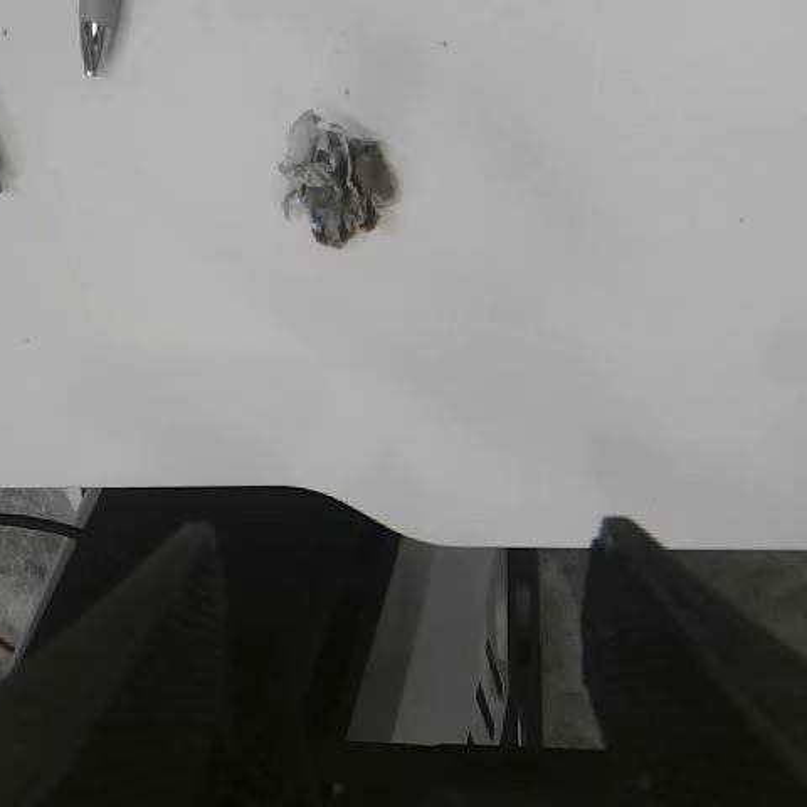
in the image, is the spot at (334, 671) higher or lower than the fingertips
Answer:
lower
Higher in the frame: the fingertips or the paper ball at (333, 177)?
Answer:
the paper ball at (333, 177)
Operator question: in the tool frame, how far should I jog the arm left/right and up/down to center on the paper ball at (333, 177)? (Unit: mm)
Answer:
17 to the left and 24 up
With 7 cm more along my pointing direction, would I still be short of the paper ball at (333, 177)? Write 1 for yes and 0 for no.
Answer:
1
